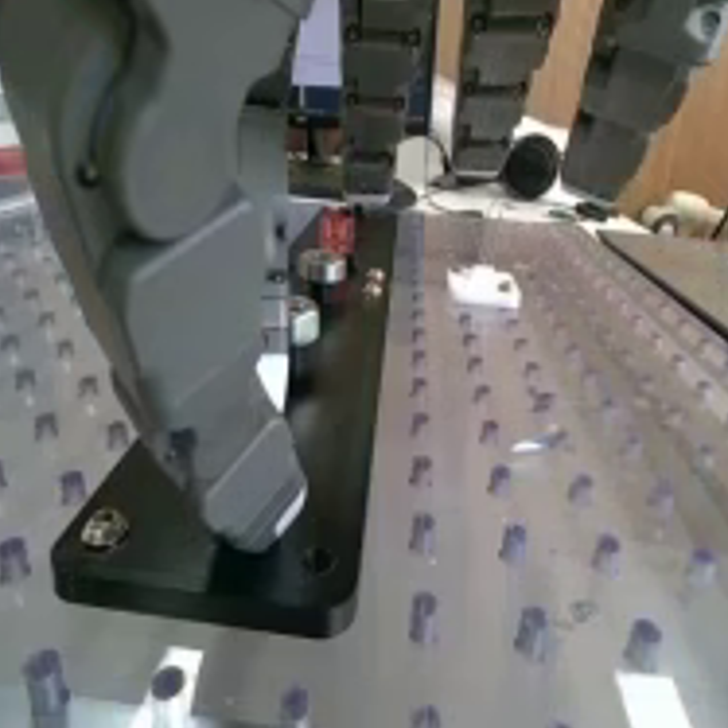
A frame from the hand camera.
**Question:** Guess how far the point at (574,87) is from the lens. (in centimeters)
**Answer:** 245.1 cm.

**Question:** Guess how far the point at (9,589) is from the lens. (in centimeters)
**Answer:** 12.1 cm.

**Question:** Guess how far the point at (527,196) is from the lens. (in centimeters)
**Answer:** 106.6 cm.

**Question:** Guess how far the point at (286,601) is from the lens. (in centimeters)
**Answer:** 11.3 cm.

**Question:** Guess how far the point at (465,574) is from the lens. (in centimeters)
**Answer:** 13.3 cm.

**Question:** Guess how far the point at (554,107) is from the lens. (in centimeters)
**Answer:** 247.5 cm.

